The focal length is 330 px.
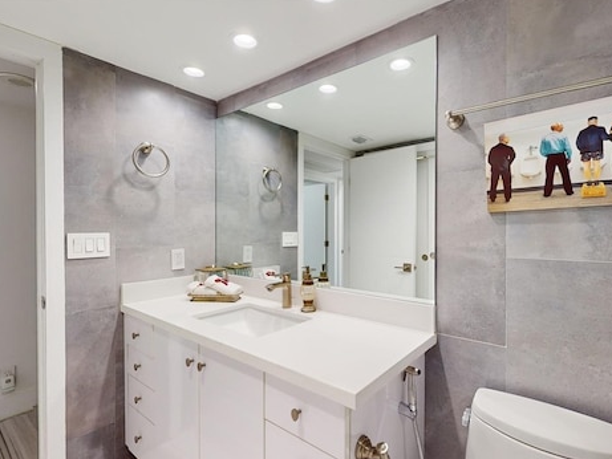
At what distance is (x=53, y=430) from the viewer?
1.70 m

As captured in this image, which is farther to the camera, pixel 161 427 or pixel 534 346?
pixel 161 427

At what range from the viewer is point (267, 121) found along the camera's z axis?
6.95ft

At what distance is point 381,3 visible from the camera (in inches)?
50.6

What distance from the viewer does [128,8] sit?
4.58 feet

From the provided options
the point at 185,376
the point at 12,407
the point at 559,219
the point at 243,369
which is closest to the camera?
the point at 559,219

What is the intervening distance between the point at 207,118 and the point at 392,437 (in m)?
2.13

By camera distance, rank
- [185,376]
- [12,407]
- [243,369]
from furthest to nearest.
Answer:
[12,407], [185,376], [243,369]

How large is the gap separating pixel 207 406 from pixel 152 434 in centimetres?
58

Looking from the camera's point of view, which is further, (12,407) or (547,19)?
(12,407)

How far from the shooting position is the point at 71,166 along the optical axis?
5.71ft

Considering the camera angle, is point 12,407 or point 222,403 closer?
point 222,403

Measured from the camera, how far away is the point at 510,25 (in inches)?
43.6

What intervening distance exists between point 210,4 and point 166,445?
6.36 feet

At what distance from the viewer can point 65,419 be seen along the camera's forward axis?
1.74 m

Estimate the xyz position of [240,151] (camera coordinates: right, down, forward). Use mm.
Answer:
(-428, -528, 2274)

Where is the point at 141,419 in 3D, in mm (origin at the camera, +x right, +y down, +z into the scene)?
(-840, 987, 1772)

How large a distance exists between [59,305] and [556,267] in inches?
85.2

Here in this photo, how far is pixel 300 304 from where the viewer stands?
70.7 inches

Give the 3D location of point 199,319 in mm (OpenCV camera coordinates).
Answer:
(-521, 450, 1691)

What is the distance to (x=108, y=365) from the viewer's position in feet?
6.19

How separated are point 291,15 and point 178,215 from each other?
1.34m

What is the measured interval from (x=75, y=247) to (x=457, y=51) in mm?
1982
